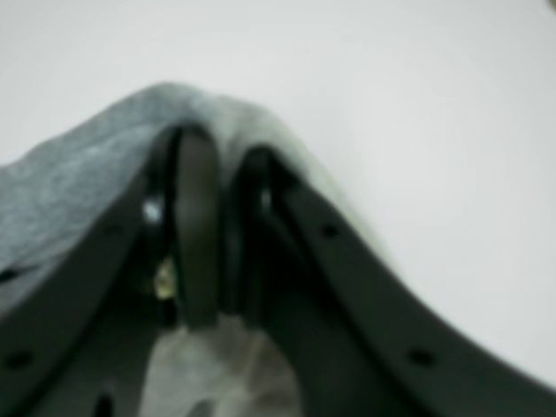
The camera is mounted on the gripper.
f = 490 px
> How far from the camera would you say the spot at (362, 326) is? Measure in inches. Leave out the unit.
2.5
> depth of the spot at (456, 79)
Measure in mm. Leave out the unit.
405
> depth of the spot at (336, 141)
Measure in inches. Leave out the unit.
14.4
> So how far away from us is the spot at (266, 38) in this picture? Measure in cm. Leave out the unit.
41.6
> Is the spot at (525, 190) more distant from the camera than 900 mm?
nope
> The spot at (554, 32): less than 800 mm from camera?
yep
